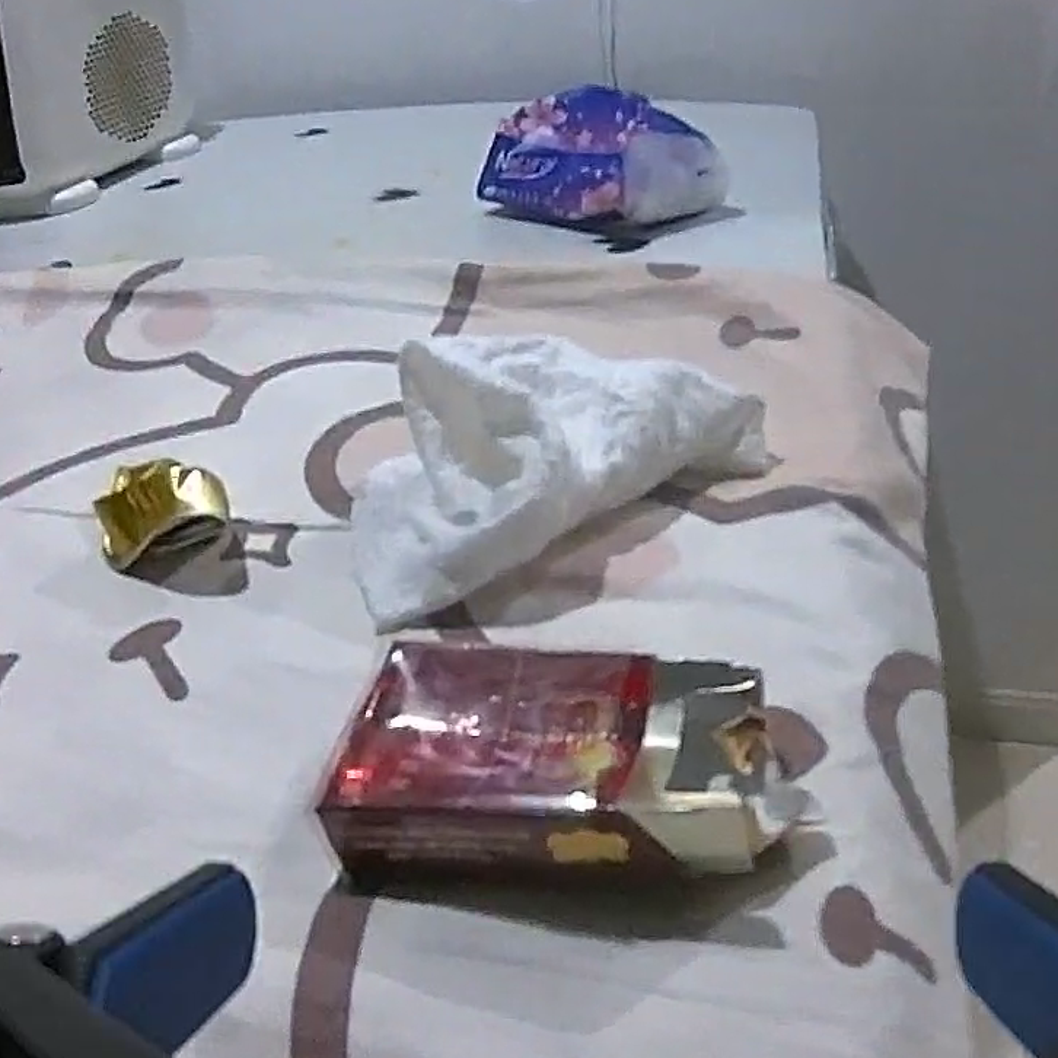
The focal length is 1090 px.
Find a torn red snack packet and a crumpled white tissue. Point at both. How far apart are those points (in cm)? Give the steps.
Torn red snack packet: pixel (535, 761), depth ≈ 22.1 cm
Crumpled white tissue: pixel (550, 455), depth ≈ 29.7 cm
Difference in the image plane ≈ 7.3 cm
Depth difference = 29.7 - 22.1 = 7.6 cm
Straight-line distance = sqrt(difference in the image plane^2 + depth difference^2) = sqrt(7.3^2 + 7.6^2) = 10.5 cm
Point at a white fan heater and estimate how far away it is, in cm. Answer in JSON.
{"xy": [69, 54], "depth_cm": 69.3}
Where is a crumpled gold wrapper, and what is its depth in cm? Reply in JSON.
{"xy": [159, 513], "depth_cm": 31.4}
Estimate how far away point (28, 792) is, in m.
0.247
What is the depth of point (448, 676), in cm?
24.4
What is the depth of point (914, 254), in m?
0.991
